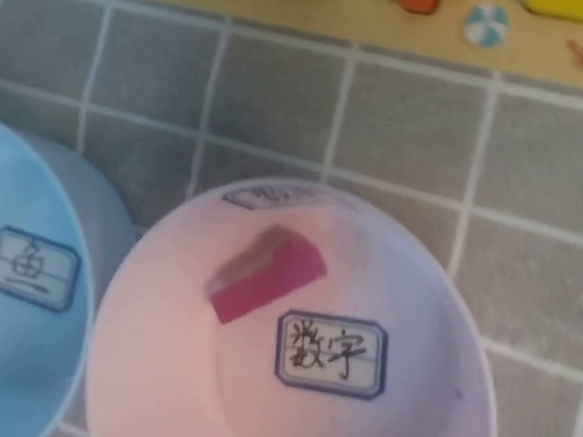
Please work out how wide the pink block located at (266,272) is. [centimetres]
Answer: 2.0 cm
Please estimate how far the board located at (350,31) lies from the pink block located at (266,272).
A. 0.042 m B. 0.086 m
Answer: B
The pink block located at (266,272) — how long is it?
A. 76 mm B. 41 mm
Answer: B
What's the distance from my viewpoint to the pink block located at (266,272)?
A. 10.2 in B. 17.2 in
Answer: A
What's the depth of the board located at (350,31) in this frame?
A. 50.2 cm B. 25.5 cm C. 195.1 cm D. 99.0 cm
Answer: B
